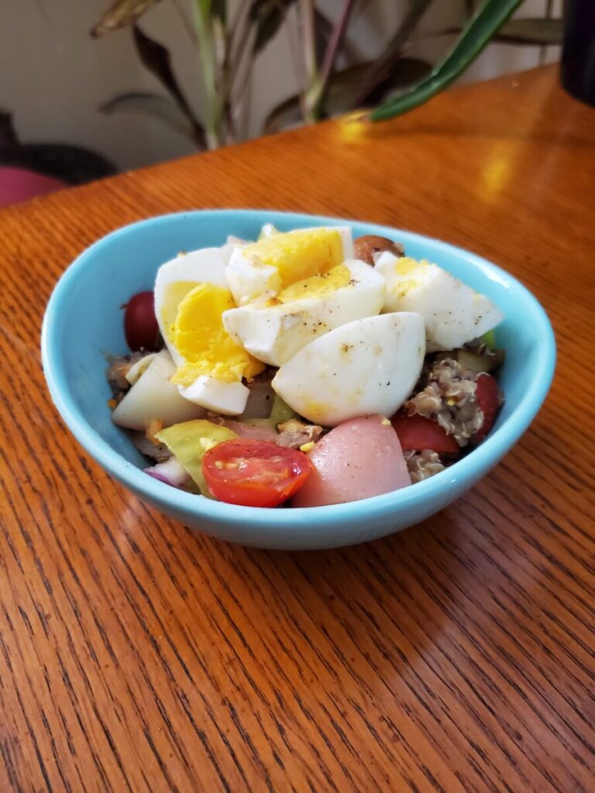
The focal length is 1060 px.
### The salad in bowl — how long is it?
117 millimeters.

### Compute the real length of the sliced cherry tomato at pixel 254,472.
29 millimeters.

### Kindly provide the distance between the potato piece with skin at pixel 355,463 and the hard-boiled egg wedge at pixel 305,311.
49 millimeters.

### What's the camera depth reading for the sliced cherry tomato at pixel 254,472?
282 millimeters.

